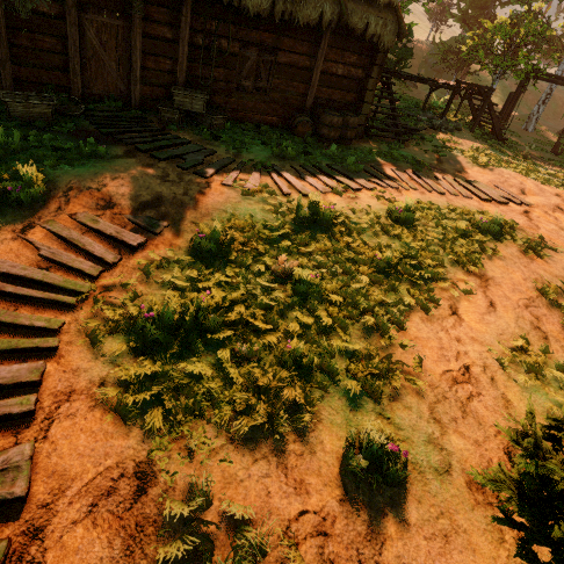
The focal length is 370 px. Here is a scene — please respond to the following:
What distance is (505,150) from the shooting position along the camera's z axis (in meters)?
17.0

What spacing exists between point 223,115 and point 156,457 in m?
9.04

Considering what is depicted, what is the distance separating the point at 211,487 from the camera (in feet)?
10.7

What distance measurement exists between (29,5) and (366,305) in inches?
381

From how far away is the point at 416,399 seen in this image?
4.37 m

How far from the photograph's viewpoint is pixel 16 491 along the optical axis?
283cm

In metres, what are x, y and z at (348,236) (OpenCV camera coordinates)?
(1.18, -0.84, 6.57)

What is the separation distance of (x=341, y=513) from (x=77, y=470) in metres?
2.23

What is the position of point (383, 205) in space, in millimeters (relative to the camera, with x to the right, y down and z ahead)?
(2180, -1659, 7904)

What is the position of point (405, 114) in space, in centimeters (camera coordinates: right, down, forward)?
(579, -790, 1689)

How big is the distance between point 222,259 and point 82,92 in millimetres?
7158

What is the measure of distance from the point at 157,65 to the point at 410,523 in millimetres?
10690

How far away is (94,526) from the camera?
288cm

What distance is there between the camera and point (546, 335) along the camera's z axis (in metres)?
5.66

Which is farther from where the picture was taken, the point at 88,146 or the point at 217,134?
the point at 217,134

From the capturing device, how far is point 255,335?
15.2ft

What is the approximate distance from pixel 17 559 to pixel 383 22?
13.1m

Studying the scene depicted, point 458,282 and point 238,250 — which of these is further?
point 458,282

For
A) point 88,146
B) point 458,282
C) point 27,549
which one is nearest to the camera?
point 27,549

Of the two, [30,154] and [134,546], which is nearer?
[134,546]

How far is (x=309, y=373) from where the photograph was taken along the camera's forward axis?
4.37m

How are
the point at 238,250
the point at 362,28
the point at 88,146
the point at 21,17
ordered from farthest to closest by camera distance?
the point at 362,28
the point at 21,17
the point at 88,146
the point at 238,250

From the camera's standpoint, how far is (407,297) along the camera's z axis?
559 cm
